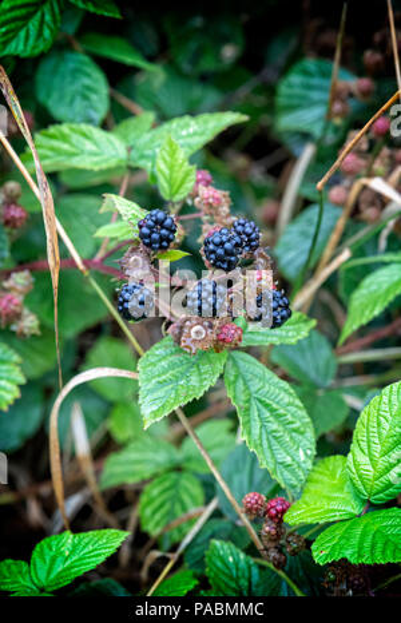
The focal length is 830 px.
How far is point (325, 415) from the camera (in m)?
0.412
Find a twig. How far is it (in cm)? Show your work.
Position in the image: (186, 543)
Edges: (147, 596), (217, 499)
Span in pixels = sqrt((217 - 147)^2 + (596 - 499)^2) = 120 px
True span ≈ 6.0 cm
Distance from the camera = focal length * true span / span in pixels = 830 * 6.0 / 120 = 41.5 cm
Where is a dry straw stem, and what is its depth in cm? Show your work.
Position in the image: (55, 425)
Edges: (66, 527), (94, 368)
Span in pixels = sqrt((94 - 66)^2 + (527 - 368)^2) = 161 px
True span ≈ 7.3 cm
Distance from the camera = focal length * true span / span in pixels = 830 * 7.3 / 161 = 37.6 cm
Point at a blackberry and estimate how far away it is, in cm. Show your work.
Position in the image: (222, 249)
Edges: (219, 229), (227, 272)
Span in pixels = sqrt((227 - 219)^2 + (272 - 229)^2) = 44 px
True span ≈ 1.7 cm
Distance from the camera = focal length * true span / span in pixels = 830 * 1.7 / 44 = 32.1 cm
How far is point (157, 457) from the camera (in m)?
0.473
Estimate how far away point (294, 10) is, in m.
0.544
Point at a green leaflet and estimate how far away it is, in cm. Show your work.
Position in the image: (272, 420)
Edges: (235, 352), (302, 483)
Span in pixels = sqrt((302 - 235)^2 + (483 - 352)^2) = 147 px
True span ≈ 6.0 cm
Distance from the camera = focal length * true span / span in pixels = 830 * 6.0 / 147 = 33.9 cm
